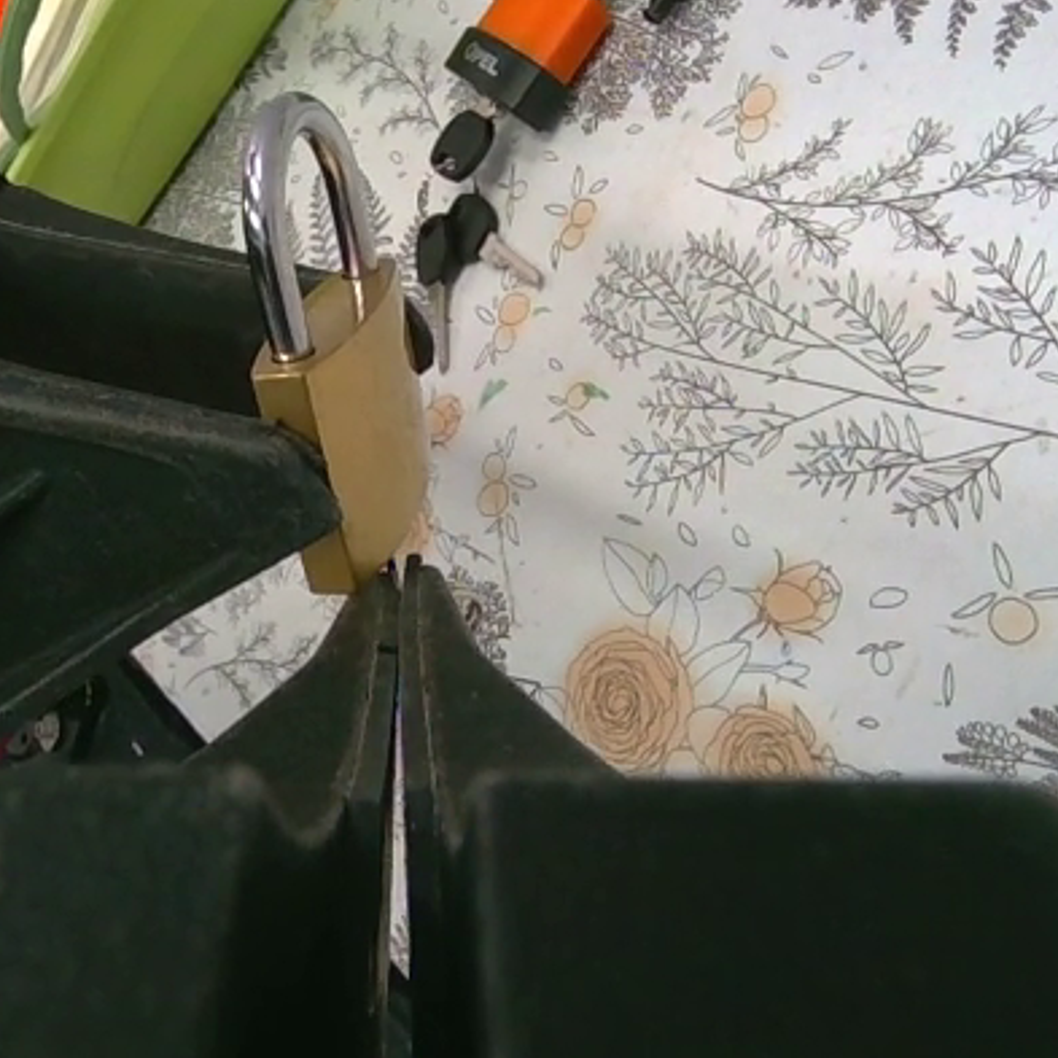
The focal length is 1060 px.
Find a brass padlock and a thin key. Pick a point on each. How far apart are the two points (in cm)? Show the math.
Brass padlock: pixel (337, 380), depth ~ 12.3 cm
Thin key: pixel (475, 227), depth ~ 35.1 cm
Gap in the image plane ~ 7.3 cm
Depth gap = 35.1 - 12.3 = 22.8 cm
Distance = sqrt(gap in the image plane**2 + depth gap**2) = sqrt(7.3**2 + 22.8**2) = 23.9 cm
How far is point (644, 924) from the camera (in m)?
0.032
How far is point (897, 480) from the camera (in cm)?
23.5
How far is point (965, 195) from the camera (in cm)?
23.7
